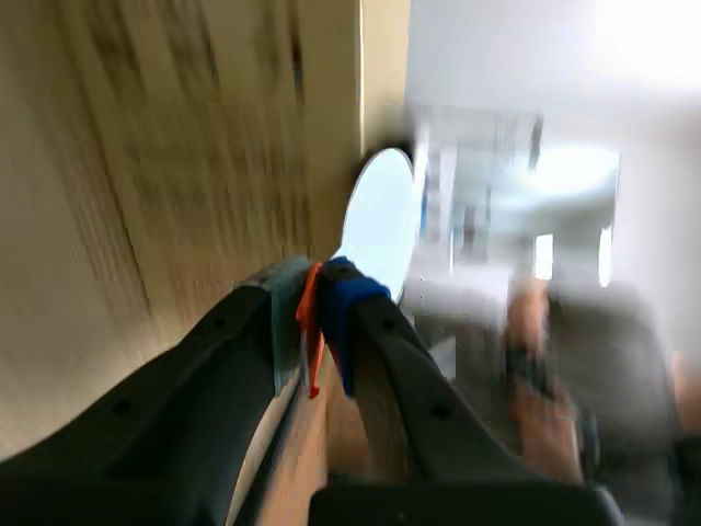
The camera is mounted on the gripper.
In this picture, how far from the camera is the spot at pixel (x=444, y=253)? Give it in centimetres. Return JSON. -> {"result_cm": 256.7}
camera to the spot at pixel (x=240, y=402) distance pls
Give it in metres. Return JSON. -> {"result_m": 0.084}
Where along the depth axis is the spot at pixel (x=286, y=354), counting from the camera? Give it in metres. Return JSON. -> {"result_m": 0.104}
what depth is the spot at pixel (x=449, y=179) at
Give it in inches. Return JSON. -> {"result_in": 98.8}
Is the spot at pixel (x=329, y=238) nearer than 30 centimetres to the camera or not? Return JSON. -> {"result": true}
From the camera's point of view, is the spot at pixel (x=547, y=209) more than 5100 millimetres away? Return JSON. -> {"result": false}
